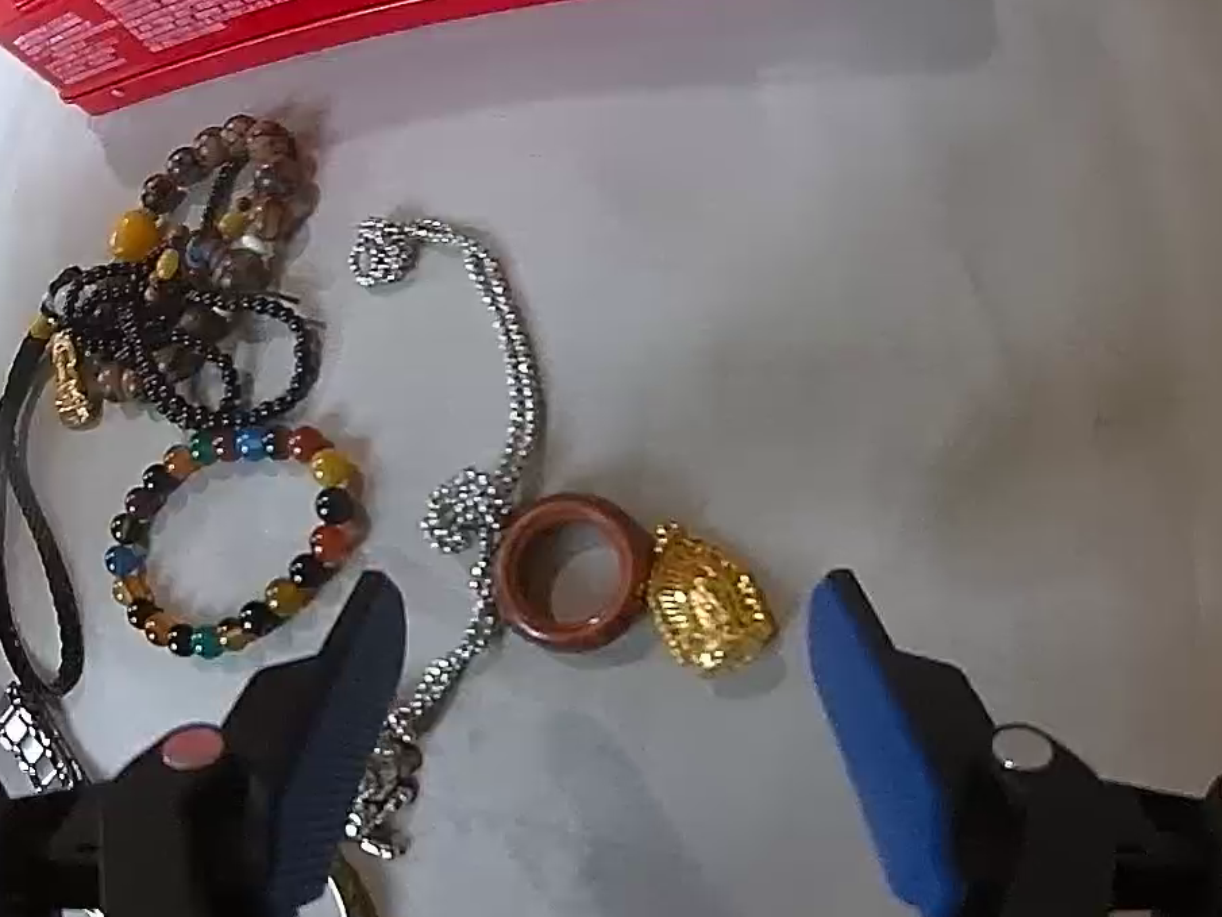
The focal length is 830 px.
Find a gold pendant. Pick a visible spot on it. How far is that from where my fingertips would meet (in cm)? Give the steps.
Where the fingertips would meet: at (613, 614), depth ≈ 12.9 cm
Gold pendant: at (709, 609), depth ≈ 13.8 cm
Forward = object depth - fingertip depth = 13.8 - 12.9 = 0.9 cm
Right of the fingertips ≈ 1.7 cm
Down from the fingertips ≈ 0.2 cm
Distance = √(forward² + right² + down²) = √(0.9² + 1.7² + 0.2²) = 1.9 cm
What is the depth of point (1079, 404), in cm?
13.7
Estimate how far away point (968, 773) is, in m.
0.07
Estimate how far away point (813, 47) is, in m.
0.17
